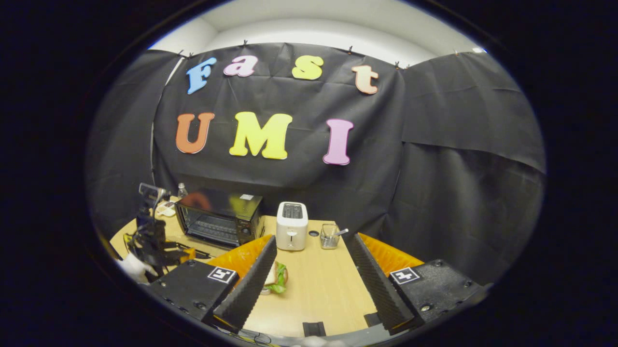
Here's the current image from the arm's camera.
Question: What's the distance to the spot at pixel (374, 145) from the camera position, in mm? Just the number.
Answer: 891

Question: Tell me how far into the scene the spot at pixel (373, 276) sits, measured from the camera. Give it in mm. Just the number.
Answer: 77

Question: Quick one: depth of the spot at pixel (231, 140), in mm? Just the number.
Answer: 813

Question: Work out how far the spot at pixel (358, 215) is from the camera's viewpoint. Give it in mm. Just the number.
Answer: 972

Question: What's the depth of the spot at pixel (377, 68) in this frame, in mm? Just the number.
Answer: 773

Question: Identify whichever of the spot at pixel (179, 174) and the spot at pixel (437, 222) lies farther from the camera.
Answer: spot at pixel (179, 174)

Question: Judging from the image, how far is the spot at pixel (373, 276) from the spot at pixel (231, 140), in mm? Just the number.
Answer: 959

